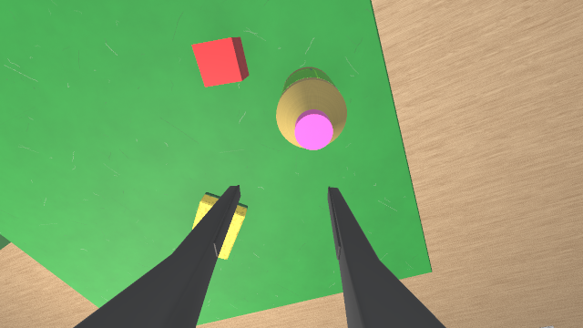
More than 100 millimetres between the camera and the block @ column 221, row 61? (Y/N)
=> Y
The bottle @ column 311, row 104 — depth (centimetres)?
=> Looks like 19.7 centimetres.
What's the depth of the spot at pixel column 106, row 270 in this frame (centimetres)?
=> Depth: 48.6 centimetres.
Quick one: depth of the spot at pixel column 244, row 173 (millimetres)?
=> 367 millimetres or so.
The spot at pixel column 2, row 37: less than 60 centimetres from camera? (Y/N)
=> Y
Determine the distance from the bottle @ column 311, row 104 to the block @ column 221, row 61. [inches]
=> I'd say 4.7 inches.
